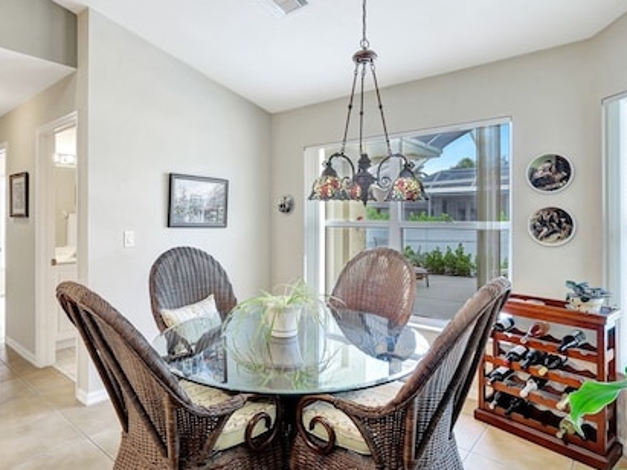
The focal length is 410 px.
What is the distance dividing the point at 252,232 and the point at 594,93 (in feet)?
9.55

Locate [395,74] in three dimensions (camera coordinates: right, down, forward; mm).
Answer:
(625, -1240, 3163)

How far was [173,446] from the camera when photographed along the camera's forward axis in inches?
57.1

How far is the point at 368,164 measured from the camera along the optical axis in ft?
6.36

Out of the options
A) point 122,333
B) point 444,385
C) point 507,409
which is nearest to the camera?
point 122,333

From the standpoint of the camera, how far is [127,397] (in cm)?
147

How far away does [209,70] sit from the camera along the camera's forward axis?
345cm

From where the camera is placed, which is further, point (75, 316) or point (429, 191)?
point (429, 191)

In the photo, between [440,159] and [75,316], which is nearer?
[75,316]

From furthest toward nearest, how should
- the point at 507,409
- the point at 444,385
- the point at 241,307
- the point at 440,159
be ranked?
the point at 440,159, the point at 507,409, the point at 241,307, the point at 444,385

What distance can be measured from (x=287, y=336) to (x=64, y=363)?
2682mm

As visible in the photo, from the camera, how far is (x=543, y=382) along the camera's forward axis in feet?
8.45

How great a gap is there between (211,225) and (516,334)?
2490mm

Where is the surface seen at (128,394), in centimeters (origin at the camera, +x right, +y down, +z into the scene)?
(-66, 56, 145)

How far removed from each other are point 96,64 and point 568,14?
2974mm

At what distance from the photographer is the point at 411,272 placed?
268 centimetres

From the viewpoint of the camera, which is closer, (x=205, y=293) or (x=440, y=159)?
(x=205, y=293)

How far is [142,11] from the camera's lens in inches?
107

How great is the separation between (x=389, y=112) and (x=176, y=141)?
1781 millimetres

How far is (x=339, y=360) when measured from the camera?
197 centimetres

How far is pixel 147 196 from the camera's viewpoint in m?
3.13

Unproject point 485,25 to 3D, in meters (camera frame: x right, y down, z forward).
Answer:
(1.03, -1.26, 2.48)

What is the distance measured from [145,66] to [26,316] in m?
2.49
